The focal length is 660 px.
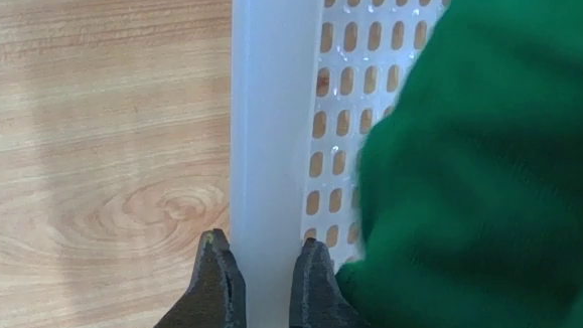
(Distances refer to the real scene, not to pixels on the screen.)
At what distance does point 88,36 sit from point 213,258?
0.114m

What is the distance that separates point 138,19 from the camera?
208mm

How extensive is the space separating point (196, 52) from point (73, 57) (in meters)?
0.040

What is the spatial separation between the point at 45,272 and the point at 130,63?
0.266ft

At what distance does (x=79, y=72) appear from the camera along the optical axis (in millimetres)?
207

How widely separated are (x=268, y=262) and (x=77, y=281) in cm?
14.0

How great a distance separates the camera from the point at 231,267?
0.116 metres

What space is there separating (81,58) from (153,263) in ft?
0.268

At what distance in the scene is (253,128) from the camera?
11.2cm

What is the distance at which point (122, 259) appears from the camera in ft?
0.783

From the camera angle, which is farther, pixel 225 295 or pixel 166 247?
pixel 166 247

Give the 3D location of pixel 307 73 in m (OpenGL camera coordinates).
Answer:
(0.003, 0.015, -0.111)

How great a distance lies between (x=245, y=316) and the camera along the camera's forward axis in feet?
0.315

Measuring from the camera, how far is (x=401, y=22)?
0.751ft

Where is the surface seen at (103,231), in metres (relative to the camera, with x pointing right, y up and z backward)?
(-0.067, -0.024, -0.232)

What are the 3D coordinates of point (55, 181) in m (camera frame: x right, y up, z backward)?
(-0.079, -0.006, -0.218)

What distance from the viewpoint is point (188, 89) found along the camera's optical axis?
0.223 meters

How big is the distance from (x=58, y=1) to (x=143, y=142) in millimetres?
54

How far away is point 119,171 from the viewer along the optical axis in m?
0.225
